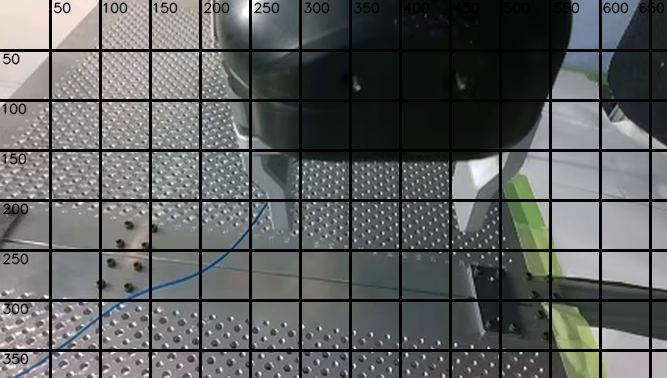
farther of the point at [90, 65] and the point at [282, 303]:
the point at [90, 65]
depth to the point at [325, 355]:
20.9 inches
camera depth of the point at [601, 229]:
29.6 inches
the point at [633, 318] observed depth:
25.4 inches
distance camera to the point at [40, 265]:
21.4 inches
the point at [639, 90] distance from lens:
39.6 inches
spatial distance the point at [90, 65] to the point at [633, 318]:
36.8 inches
